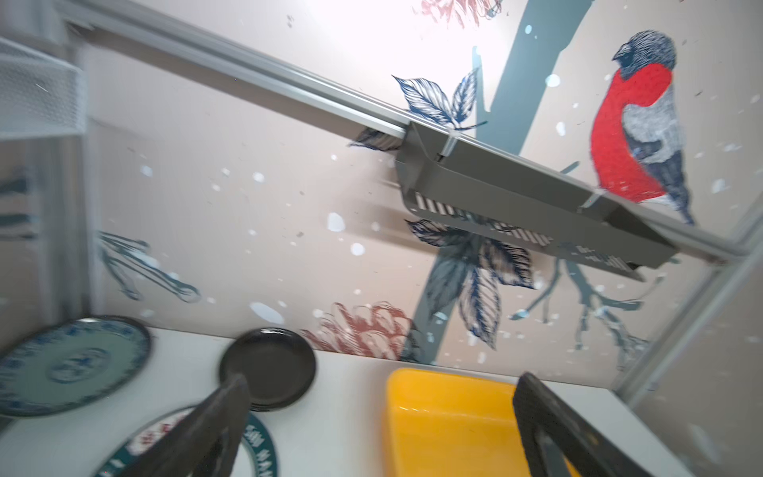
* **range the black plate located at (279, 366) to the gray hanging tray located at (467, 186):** 404 mm
